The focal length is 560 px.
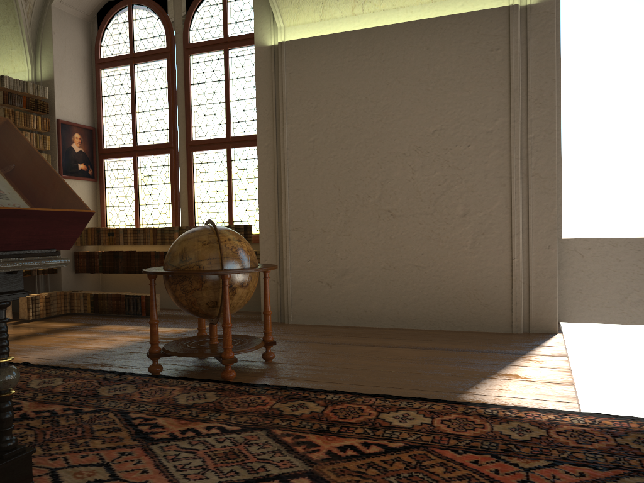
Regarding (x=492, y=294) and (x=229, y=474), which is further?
(x=492, y=294)

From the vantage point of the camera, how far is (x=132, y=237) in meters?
9.33

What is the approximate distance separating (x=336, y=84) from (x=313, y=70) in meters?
0.40

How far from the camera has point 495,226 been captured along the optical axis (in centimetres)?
690

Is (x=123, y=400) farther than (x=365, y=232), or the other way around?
(x=365, y=232)

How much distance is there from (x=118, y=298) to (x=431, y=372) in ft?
19.0

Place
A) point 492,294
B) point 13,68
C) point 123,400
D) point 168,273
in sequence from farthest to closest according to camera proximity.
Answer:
point 13,68
point 492,294
point 168,273
point 123,400

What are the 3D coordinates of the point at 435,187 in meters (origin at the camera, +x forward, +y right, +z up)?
(7.15, 1.46, 0.84)

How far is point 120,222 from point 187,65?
3.07 m

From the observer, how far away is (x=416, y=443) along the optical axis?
10.9ft

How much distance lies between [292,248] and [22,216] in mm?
5445

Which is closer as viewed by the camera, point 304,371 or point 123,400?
point 123,400

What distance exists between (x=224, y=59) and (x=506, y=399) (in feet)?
23.7

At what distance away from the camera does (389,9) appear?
23.8 ft

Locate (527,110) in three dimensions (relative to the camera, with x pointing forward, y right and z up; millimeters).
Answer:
(6782, 2505, 1730)

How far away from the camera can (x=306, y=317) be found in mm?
7874

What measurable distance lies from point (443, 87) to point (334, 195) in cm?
197

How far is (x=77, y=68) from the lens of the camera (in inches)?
393

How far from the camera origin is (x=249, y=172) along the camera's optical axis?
9212 mm

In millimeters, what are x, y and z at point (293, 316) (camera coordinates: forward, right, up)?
(7946, -408, -903)

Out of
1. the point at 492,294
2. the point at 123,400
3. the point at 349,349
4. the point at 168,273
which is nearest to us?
the point at 123,400

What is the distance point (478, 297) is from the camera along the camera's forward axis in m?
7.01

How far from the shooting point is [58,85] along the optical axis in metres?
9.56
